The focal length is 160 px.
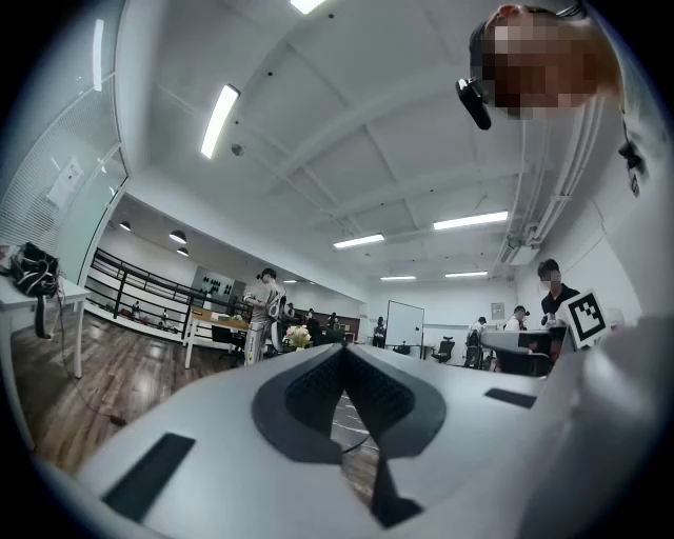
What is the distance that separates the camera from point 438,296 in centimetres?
501.0

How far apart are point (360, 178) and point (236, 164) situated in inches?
102.69

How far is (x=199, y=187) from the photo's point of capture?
235.5cm

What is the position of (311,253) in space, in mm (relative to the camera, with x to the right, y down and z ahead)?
(-831, -430, 4530)

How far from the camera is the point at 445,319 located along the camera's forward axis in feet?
15.203

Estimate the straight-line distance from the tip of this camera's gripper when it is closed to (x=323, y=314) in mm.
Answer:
6133

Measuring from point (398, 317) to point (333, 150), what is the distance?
11.384ft

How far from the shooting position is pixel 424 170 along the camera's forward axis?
7.717 feet

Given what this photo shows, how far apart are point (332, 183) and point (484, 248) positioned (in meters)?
4.315

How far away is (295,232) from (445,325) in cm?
563.6

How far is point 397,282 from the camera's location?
6.019 meters

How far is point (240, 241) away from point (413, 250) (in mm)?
4472

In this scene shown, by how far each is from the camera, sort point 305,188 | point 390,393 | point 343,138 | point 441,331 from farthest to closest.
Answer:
point 441,331, point 305,188, point 343,138, point 390,393

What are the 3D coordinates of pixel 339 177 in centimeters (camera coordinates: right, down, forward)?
(-0.6, -182.6, 293.6)

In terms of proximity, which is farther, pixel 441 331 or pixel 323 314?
pixel 323 314

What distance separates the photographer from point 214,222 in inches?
104.17

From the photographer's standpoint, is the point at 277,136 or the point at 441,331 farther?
the point at 441,331

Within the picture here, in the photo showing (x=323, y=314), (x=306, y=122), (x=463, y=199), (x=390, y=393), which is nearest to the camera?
(x=390, y=393)

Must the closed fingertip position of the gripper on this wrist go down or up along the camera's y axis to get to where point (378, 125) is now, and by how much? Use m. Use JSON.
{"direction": "up", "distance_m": 2.182}

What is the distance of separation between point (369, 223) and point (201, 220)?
3767 mm

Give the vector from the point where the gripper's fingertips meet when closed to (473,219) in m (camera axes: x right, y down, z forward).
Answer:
(2.053, -0.805, 1.862)

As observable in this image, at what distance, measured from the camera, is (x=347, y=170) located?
2.753 m

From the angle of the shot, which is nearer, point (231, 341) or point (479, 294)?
point (231, 341)

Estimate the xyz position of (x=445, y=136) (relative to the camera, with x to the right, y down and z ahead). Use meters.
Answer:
(1.597, -1.989, 1.707)

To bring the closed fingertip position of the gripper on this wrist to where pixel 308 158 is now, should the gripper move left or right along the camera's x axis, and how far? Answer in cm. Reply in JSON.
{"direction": "left", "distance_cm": 58.8}

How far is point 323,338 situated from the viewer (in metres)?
2.028

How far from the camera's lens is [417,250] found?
433.0 cm
